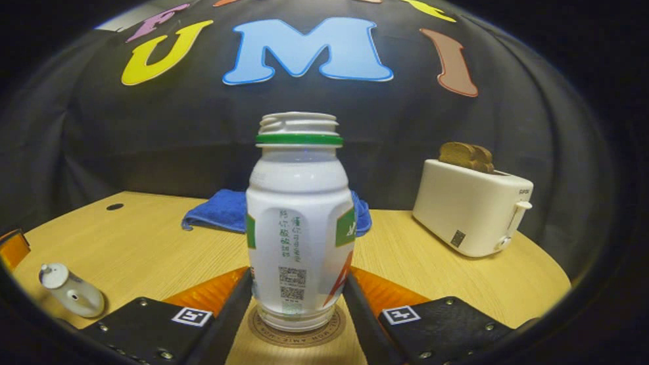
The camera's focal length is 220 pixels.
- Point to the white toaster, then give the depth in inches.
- x=471, y=206, 10 inches
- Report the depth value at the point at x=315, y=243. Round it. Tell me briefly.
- Maybe 4 inches.
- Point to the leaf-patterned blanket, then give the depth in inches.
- No leaf-patterned blanket in view, so I can't say.
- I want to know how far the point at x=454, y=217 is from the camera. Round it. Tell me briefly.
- 12 inches.
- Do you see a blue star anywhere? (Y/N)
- N
